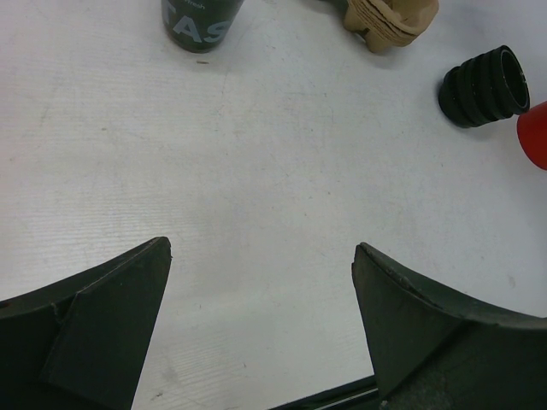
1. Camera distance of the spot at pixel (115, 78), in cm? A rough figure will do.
Maybe 31 cm.
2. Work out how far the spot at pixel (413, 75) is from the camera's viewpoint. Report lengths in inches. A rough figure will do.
It's about 18 in away.
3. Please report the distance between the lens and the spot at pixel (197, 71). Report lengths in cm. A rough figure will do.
That's 35 cm.
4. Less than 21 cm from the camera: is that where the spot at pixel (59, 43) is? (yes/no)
no
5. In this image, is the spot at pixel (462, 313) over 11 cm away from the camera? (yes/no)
no
